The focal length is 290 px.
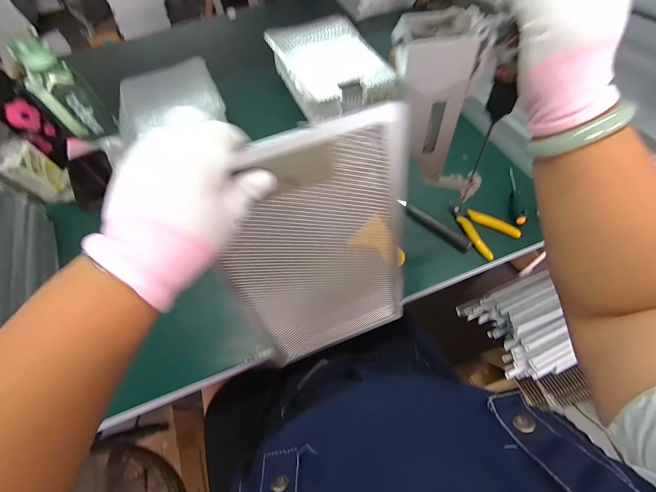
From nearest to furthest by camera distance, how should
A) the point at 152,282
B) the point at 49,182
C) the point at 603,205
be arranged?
the point at 152,282
the point at 603,205
the point at 49,182

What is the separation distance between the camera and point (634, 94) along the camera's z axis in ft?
1.24

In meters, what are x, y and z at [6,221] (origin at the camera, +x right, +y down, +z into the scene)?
(-0.550, -0.042, 0.488)

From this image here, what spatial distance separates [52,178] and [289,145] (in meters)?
0.69

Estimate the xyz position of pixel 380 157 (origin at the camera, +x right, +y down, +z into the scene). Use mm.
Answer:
(49, -82, 266)

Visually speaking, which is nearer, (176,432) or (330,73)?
(330,73)

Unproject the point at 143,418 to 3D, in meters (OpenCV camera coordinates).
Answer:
(-0.533, 0.498, 0.823)

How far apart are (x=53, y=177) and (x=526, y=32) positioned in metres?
0.85

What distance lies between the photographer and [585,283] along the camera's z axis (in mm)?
260

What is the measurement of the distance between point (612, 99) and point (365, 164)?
19.4 centimetres

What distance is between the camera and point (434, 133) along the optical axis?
321 millimetres

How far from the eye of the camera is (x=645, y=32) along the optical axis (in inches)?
13.73

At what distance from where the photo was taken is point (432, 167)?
1.173 ft

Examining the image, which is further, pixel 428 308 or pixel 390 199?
pixel 428 308

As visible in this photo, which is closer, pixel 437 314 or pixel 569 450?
pixel 569 450

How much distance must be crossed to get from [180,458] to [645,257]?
1117 millimetres

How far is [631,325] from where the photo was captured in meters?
0.24

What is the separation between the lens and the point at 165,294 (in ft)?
0.60

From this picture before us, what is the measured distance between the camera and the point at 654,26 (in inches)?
13.44

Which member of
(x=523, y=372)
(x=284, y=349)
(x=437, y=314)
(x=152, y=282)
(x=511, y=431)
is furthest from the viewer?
(x=437, y=314)

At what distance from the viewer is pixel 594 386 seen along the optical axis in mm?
254

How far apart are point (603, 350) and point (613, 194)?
0.13 m

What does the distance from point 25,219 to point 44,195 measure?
0.10 m
